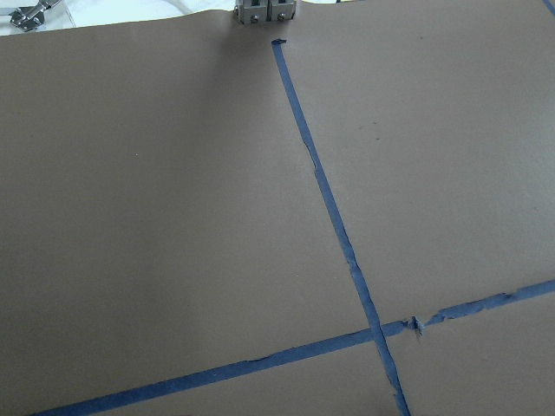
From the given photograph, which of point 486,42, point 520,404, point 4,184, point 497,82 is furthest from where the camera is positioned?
point 486,42

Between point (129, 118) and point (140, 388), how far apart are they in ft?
0.836

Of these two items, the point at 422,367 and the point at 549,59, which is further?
the point at 549,59

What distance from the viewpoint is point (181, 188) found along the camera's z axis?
14.86 inches

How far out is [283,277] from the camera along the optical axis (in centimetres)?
34.7

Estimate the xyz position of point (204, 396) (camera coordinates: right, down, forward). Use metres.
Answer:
(-0.055, 0.139, 0.301)

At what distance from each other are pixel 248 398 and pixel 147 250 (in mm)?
147

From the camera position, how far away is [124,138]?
39.7 cm

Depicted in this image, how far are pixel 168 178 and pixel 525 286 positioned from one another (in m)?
0.342

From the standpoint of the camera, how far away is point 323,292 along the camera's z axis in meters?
0.345

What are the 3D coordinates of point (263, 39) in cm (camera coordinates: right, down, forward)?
(-1.7, -20.0, 47.3)

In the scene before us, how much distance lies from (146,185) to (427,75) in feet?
1.116

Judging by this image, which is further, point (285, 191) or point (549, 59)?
point (549, 59)

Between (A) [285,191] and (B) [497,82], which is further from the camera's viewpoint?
(B) [497,82]

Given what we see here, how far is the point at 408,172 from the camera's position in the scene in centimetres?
40.8

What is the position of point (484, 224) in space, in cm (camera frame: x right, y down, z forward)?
(19.9, 1.4, 38.8)

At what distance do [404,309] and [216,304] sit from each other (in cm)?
15.9

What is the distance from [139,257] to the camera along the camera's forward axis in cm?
34.4

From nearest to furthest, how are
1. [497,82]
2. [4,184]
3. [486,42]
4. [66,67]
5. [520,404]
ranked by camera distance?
[520,404] < [4,184] < [66,67] < [497,82] < [486,42]

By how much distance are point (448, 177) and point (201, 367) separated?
29.6 centimetres

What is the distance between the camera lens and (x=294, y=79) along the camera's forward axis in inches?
17.75

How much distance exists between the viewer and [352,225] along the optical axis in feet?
1.232

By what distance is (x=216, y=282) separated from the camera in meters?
0.340
